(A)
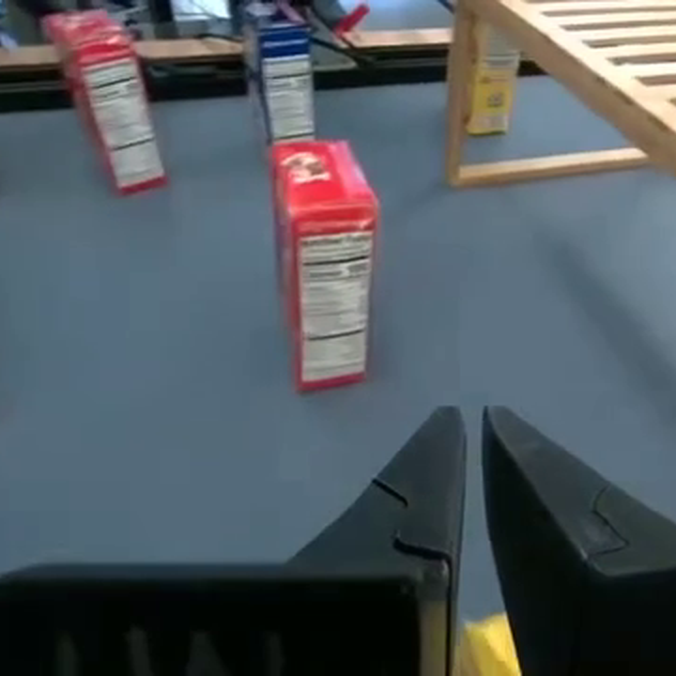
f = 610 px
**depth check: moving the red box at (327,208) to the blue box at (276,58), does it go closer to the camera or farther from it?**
Farther

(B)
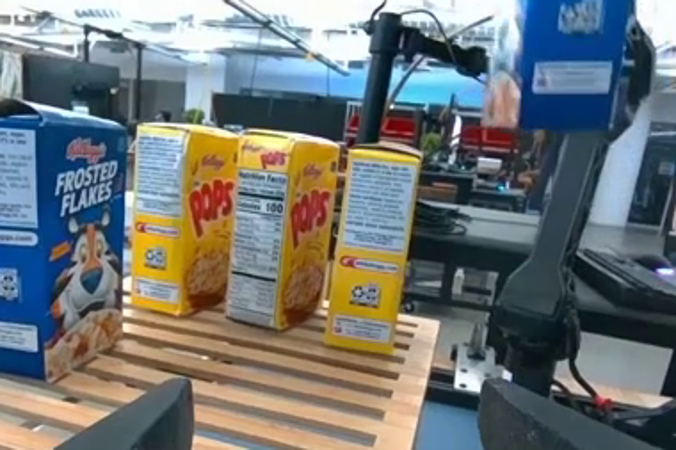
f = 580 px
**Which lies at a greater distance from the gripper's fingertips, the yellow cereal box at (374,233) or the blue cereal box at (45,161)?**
The yellow cereal box

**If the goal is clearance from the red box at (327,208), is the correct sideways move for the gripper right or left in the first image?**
Right

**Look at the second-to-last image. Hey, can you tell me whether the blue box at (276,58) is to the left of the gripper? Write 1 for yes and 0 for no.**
1

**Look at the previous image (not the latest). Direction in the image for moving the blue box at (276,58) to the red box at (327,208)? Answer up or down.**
Down

